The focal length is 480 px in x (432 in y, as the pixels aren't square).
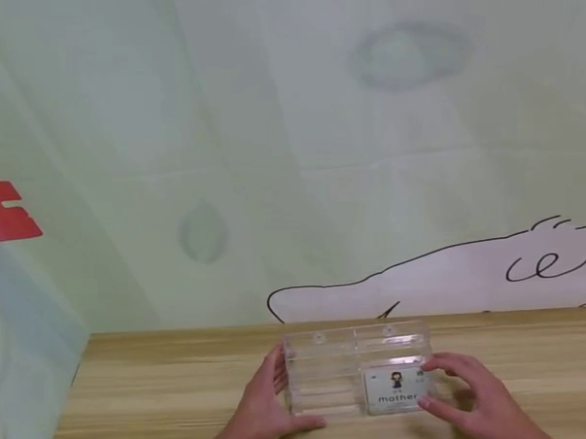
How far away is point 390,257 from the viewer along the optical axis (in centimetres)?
64.9

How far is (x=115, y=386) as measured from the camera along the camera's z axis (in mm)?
682

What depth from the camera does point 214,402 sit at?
2.133 feet

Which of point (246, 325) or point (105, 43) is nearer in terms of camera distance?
point (105, 43)

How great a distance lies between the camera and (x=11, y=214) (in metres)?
0.592

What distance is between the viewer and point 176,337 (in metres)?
0.747

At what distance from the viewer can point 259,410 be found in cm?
58.4

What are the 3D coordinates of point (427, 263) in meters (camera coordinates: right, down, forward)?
(0.189, 0.070, 0.668)

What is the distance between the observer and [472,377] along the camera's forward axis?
0.545 metres

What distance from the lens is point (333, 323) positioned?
76.0 cm

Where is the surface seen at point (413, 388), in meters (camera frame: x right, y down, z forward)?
(0.162, 0.252, 0.615)

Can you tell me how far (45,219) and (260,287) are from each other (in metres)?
0.303

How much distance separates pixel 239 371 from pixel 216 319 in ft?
0.348

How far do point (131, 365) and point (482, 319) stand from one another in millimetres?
558

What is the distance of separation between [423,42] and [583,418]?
0.546 m

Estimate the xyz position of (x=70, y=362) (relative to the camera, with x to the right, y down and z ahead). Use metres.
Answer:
(-0.346, 0.247, 0.711)

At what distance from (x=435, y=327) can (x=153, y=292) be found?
0.445 meters

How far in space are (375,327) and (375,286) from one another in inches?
3.14

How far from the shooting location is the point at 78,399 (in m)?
0.671
